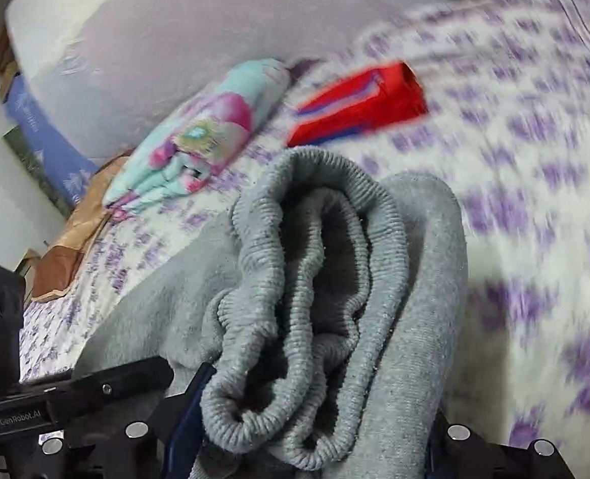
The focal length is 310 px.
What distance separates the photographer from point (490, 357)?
14.6 centimetres

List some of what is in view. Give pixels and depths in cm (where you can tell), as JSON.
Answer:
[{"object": "ribbed waistband", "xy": [298, 300], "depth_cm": 9.4}, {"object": "white headboard cushion", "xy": [196, 22]}]

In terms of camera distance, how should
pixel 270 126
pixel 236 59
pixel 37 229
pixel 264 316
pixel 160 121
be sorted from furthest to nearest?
pixel 37 229 > pixel 160 121 > pixel 236 59 > pixel 270 126 > pixel 264 316

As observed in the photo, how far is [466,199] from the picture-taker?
9.58 inches

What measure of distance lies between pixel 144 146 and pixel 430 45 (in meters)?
0.696

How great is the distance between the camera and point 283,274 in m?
0.095

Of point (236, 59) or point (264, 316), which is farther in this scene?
point (236, 59)

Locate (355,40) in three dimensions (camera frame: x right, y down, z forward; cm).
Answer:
(13.6, -48.1, 62.3)

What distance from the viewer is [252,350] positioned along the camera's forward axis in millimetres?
87

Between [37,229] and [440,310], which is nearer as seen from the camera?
[440,310]

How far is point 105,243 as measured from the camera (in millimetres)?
653

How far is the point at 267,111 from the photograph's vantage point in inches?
26.19

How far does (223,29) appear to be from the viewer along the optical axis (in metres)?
0.689

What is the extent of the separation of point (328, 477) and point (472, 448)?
4.6 centimetres

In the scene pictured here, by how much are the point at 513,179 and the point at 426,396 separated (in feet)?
0.820

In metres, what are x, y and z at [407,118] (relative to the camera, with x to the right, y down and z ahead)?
(0.155, -0.175, 0.397)

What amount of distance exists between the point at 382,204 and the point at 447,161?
0.770 feet

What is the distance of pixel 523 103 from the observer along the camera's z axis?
0.308 meters
